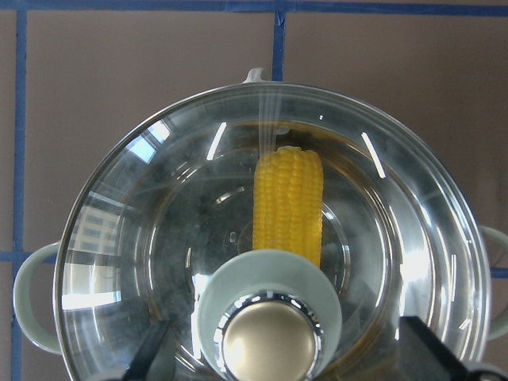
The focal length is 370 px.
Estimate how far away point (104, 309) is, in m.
0.224
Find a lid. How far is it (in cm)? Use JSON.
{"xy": [161, 214], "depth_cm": 25.4}
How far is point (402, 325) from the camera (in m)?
0.140
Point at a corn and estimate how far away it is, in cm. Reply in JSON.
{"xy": [288, 176], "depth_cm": 24.3}
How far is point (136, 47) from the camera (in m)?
0.339
